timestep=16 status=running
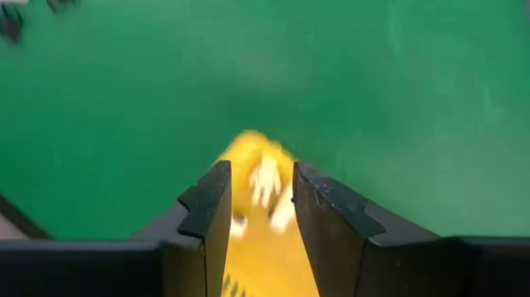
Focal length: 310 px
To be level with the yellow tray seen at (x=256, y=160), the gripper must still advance 70 mm.
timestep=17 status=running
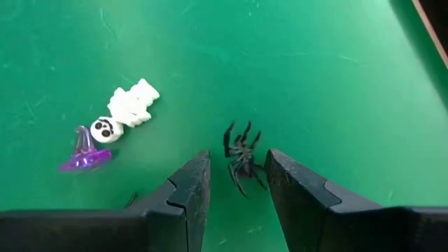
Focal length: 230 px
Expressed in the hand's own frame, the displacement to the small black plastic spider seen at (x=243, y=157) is 0 mm left, 2 mm up and 1 mm forward.
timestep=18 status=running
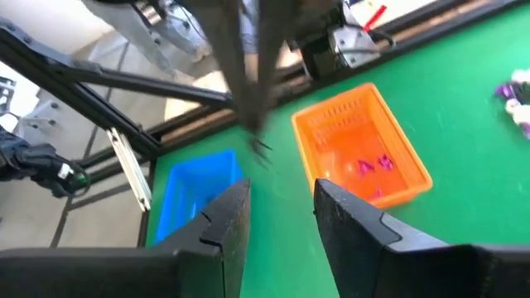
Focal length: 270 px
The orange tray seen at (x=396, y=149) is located 248 mm from the end effector's fingertips.
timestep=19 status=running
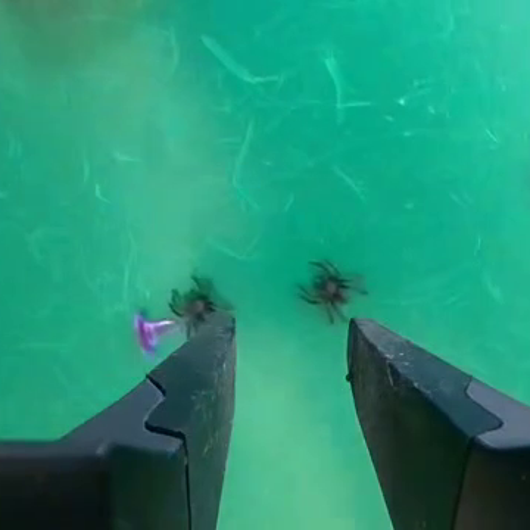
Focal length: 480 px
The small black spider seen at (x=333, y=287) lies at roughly 247 mm from the camera.
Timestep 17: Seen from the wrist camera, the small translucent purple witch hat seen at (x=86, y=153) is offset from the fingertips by 76 mm left.
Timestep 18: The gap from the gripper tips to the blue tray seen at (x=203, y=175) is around 325 mm.
